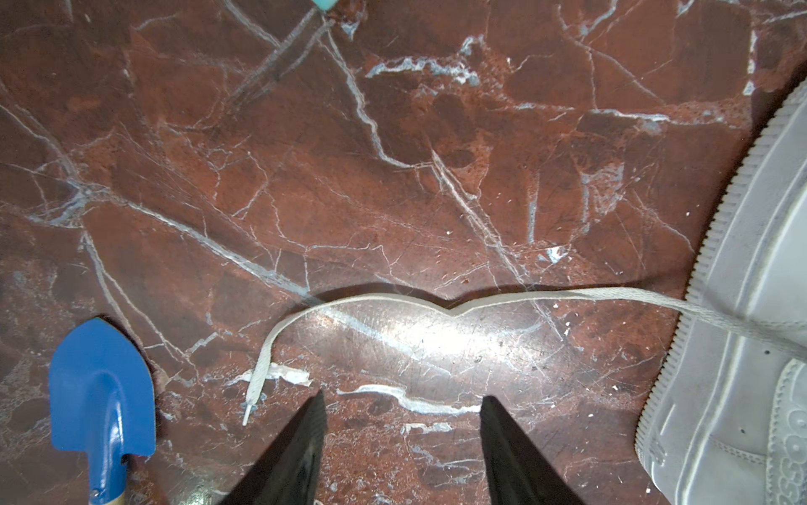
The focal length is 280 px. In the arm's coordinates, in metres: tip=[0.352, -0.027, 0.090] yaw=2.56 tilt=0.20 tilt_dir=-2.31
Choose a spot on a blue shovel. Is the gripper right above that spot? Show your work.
Blue shovel: pixel (99, 379)
Spot straight below the gripper: (394, 303)
Error right in the image ~ -0.186 m
Error up in the image ~ -0.046 m
Image right, in the arm's axes = (cos(yaw), sin(yaw)) = (cos(2.56), sin(2.56)) = (-0.836, 0.549)
Image up, in the arm's axes = (-sin(yaw), cos(yaw)) = (-0.549, -0.836)
Move = error right * image right + error up * image up = -0.186 * (-0.836, 0.549) + (-0.046) * (-0.549, -0.836) = (0.181, -0.064) m
Goal = tip + move = (0.352, -0.027) + (0.181, -0.064) = (0.533, -0.091) m
Distance to move = sqrt(0.181**2 + (-0.064)**2) = 0.192 m
Lined up (within 0.02 m)? 0.192 >= 0.02, so no
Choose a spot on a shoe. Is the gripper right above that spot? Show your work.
Shoe: pixel (721, 434)
Spot straight below the gripper: (394, 303)
Error right in the image ~ 0.182 m
Error up in the image ~ -0.060 m
Image right, in the arm's axes = (cos(yaw), sin(yaw)) = (cos(2.56), sin(2.56)) = (-0.836, 0.549)
Image up, in the arm's axes = (-sin(yaw), cos(yaw)) = (-0.549, -0.836)
Move = error right * image right + error up * image up = 0.182 * (-0.836, 0.549) + (-0.060) * (-0.549, -0.836) = (-0.119, 0.150) m
Goal = tip + move = (0.352, -0.027) + (-0.119, 0.150) = (0.233, 0.123) m
Distance to move = sqrt((-0.119)**2 + 0.150**2) = 0.191 m
Lined up (within 0.02 m)? 0.191 >= 0.02, so no
